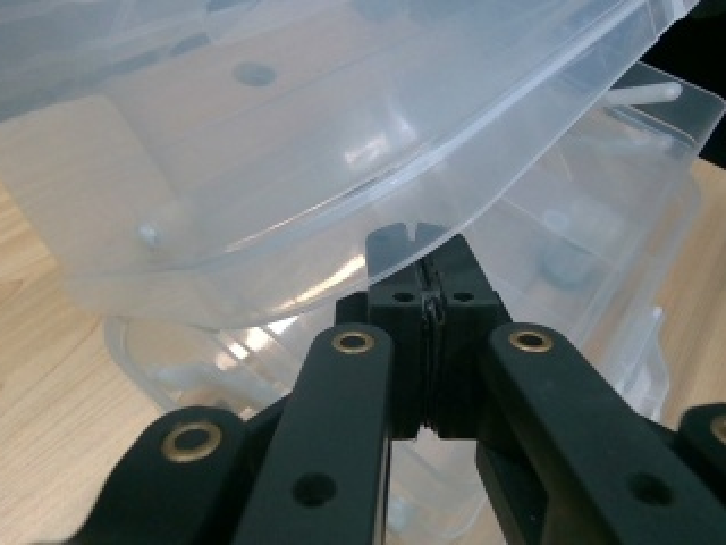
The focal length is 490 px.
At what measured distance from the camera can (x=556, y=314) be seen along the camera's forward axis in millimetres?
361

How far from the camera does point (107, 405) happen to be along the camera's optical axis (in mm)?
286

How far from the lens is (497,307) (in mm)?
85

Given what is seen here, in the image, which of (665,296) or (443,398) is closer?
(443,398)

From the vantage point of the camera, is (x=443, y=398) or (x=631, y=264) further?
(x=631, y=264)

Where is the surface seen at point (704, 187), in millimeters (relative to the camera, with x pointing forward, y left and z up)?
(485, -344, 86)

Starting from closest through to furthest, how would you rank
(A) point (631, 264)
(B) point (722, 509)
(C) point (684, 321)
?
1. (B) point (722, 509)
2. (C) point (684, 321)
3. (A) point (631, 264)

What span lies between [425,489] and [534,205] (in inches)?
10.76

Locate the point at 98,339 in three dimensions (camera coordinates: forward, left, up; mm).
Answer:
(312, 166, -42)

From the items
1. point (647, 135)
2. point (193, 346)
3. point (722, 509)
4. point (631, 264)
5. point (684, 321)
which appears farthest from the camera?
point (647, 135)

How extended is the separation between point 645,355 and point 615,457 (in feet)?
0.676

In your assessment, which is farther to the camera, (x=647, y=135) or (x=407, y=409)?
(x=647, y=135)

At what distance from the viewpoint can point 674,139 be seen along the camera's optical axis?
52.0 cm

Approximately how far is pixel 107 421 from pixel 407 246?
24.5cm

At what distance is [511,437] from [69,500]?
0.264 m

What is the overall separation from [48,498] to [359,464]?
272mm

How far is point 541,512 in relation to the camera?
68 mm

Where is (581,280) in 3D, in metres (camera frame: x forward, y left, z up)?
(0.386, -0.174, -0.006)

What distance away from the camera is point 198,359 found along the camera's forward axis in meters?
0.310

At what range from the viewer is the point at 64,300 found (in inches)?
12.90

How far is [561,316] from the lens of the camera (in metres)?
0.360

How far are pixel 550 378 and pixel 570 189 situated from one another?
1.434 feet

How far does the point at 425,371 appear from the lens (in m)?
0.089
